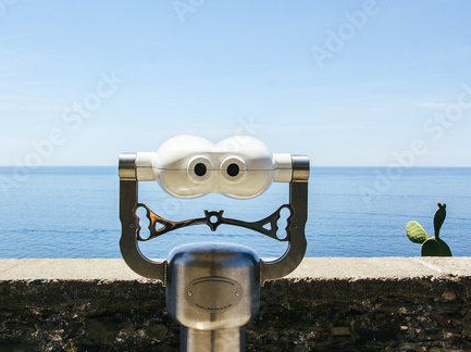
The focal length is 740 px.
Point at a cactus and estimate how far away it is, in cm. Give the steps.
Pixel: (424, 238)
Opposite edges: (431, 255), (438, 202)
Span in the image = sqrt((438 - 431)^2 + (255 - 202)^2) = 53 px
True span ≈ 20.0 cm
Distance = focal length * true span / span in the image = 740 * 20.0 / 53 = 279.2 cm
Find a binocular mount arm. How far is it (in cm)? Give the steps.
Pixel: (212, 223)
Opposite edges: (121, 223), (304, 225)
Span in the image = sqrt((304 - 121)^2 + (225 - 223)^2) = 183 px
True span ≈ 39.2 cm
Distance = focal length * true span / span in the image = 740 * 39.2 / 183 = 158.5 cm
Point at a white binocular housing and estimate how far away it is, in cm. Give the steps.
Pixel: (213, 166)
Opposite edges: (136, 165), (290, 168)
Span in the image = sqrt((290 - 136)^2 + (168 - 165)^2) = 154 px
True span ≈ 31.0 cm
Distance = focal length * true span / span in the image = 740 * 31.0 / 154 = 149.0 cm
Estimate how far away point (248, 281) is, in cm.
156.3
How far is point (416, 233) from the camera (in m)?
2.976
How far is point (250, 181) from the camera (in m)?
1.496
